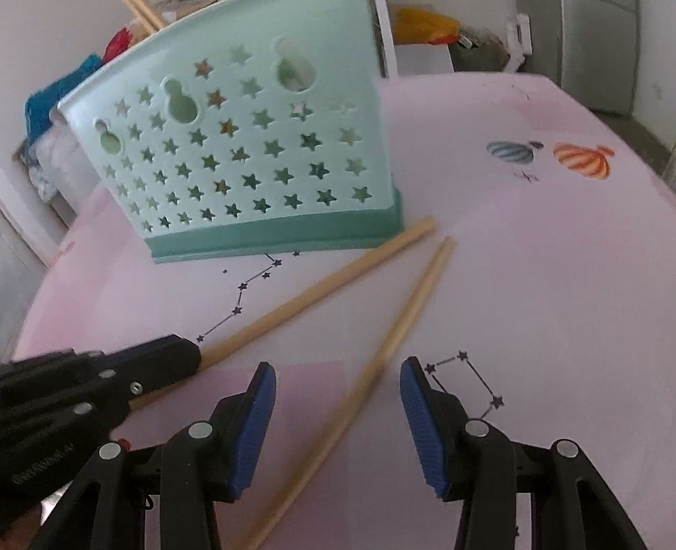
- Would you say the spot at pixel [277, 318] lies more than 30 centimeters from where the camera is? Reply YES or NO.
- NO.
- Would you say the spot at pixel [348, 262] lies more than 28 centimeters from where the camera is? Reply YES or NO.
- NO.
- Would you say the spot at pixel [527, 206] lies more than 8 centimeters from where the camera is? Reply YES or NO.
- YES.
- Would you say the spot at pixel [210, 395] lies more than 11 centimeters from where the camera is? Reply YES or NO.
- YES.
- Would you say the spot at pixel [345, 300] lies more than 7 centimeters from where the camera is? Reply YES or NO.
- YES.
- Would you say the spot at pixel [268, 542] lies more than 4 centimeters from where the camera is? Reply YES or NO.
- YES.
